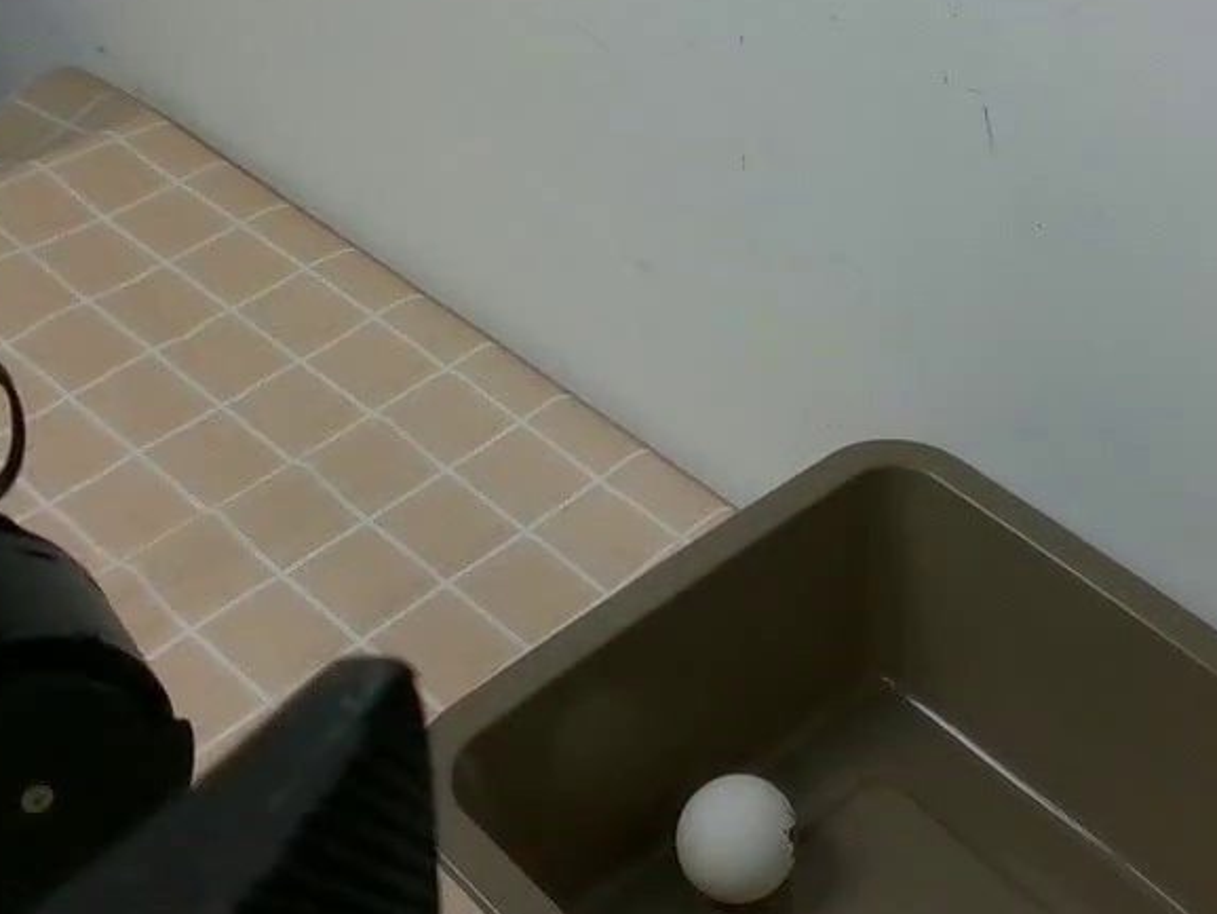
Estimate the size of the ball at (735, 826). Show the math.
Actual size ≈ 4.0 cm
Edges: (735, 775), (735, 904)
Apparent size = 904 − 775 = 129 px
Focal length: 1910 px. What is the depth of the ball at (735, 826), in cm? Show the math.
Distance = focal length × actual size ÷ apparent size = 1910 × 4.0 ÷ 129 = 59.2 cm
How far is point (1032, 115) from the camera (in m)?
0.580
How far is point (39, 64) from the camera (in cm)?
104.9
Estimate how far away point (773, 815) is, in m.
0.620
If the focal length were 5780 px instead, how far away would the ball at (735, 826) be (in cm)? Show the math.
Distance = focal length × actual size ÷ apparent size = 5780 × 4.0 ÷ 129 = 179.2 cm
